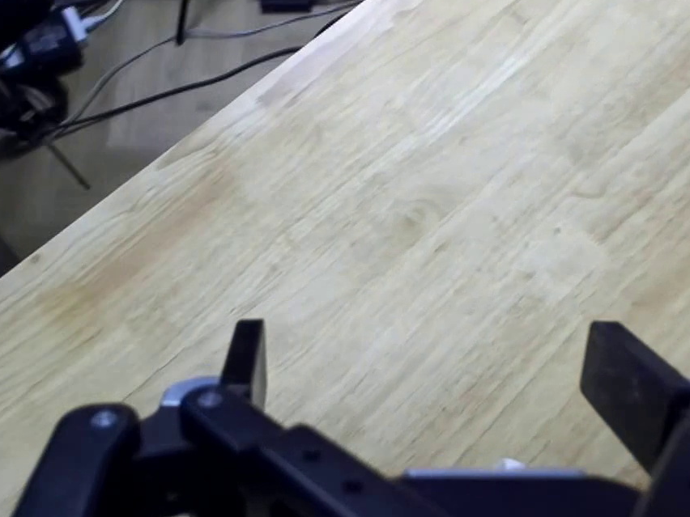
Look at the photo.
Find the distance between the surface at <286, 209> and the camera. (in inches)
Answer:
18.0
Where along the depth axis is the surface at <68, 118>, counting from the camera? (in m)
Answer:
1.276
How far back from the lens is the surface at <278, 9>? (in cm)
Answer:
135.6
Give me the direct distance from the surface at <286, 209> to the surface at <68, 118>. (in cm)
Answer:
102.6
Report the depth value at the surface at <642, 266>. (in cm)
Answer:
43.9
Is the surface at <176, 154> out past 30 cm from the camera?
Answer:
yes
